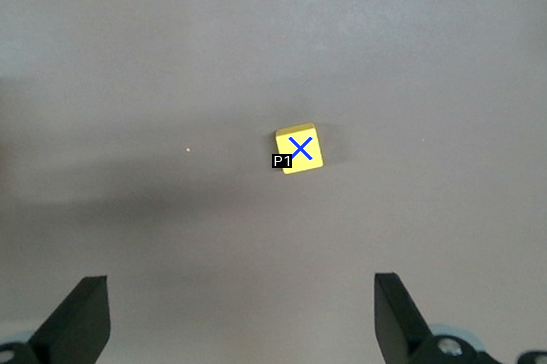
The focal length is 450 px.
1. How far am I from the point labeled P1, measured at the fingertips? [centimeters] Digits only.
39.1
